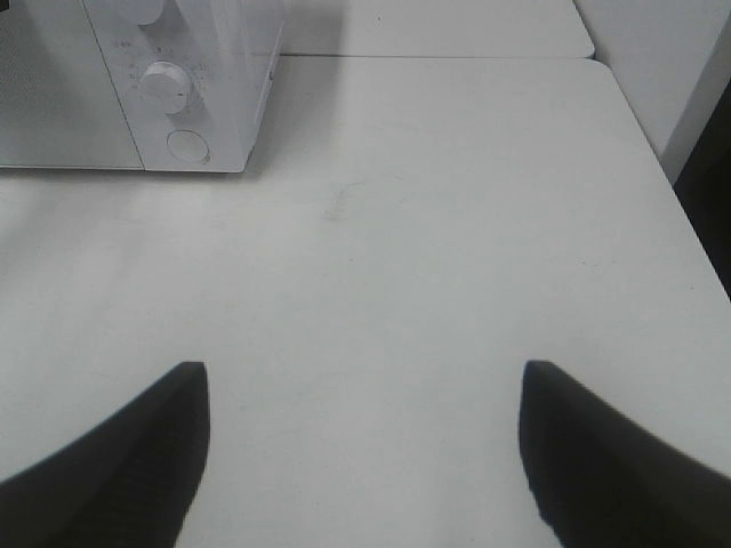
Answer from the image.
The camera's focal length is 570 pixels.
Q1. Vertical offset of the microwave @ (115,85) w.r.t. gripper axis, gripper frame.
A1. 3.2 cm up

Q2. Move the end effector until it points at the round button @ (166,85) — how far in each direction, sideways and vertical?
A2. 14.7 cm to the left, 3.4 cm up

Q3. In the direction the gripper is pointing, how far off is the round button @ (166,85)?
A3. 36.3 cm

